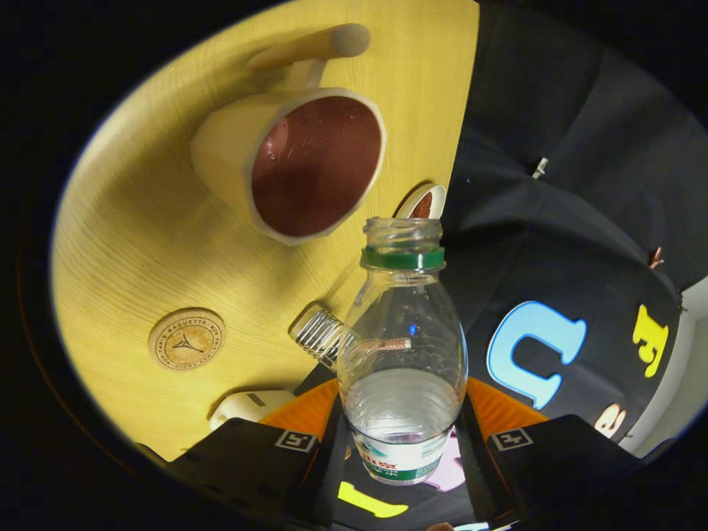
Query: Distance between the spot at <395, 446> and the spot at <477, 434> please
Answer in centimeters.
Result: 4.4
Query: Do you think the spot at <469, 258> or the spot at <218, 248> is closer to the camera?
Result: spot at <218, 248>
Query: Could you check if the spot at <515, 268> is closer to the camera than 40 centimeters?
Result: no
